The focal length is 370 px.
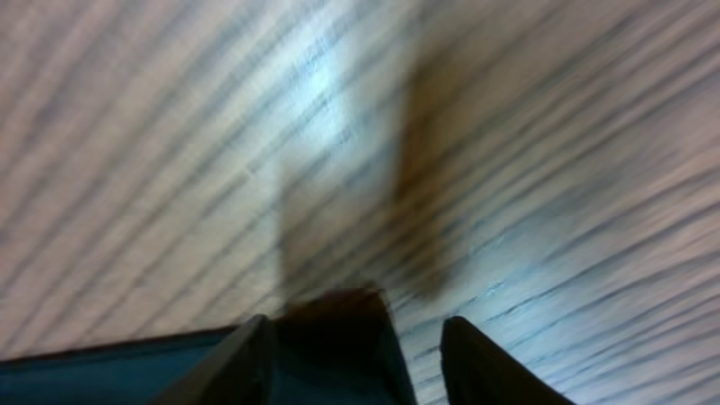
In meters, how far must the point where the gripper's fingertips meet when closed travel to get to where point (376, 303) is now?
0.018

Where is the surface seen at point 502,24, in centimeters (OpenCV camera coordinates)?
(3.4, -4.2, 8.6)

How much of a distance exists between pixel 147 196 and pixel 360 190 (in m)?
0.064

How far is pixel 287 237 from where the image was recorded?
108mm

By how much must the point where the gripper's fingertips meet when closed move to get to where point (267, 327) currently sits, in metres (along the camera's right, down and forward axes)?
(-0.022, -0.003, -0.003)

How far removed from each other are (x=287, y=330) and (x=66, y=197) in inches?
3.16

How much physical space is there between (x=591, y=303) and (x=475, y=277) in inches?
1.34

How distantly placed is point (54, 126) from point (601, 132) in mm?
150

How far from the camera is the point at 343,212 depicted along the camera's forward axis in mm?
104

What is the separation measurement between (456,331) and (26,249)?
0.452ft

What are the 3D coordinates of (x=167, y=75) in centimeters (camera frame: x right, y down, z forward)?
(-5.1, -3.4, 9.8)

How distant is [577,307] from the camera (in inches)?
4.13

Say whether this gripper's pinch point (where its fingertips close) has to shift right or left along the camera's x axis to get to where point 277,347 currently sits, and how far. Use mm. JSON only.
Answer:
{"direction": "left", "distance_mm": 26}

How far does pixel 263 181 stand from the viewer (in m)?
0.104

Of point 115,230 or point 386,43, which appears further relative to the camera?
point 115,230

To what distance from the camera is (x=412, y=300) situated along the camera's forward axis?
110 millimetres

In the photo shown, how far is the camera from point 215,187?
10.6 cm

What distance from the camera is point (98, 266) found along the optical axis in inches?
4.67

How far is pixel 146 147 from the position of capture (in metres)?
0.105

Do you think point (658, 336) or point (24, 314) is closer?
point (658, 336)

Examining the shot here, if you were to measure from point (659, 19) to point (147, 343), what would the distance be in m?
0.173

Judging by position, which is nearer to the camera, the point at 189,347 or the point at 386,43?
the point at 386,43

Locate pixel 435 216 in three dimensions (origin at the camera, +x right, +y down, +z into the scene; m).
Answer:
(0.022, 0.004, 0.101)

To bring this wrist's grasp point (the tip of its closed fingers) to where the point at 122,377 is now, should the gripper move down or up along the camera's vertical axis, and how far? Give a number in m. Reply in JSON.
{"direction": "down", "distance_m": 0.027}

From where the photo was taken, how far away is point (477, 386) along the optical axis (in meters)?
0.070
